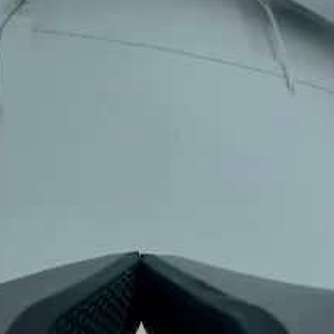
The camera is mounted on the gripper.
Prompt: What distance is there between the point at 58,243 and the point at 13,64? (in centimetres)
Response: About 78.2 cm apart.

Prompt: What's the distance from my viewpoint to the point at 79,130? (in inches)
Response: About 38.6 in from the camera.

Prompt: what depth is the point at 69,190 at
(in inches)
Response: Roughly 36.0 in.

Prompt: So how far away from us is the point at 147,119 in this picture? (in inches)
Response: Close to 43.5 in.

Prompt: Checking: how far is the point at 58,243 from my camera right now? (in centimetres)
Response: I'd say 85.4 cm.

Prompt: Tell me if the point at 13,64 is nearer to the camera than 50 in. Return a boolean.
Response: true

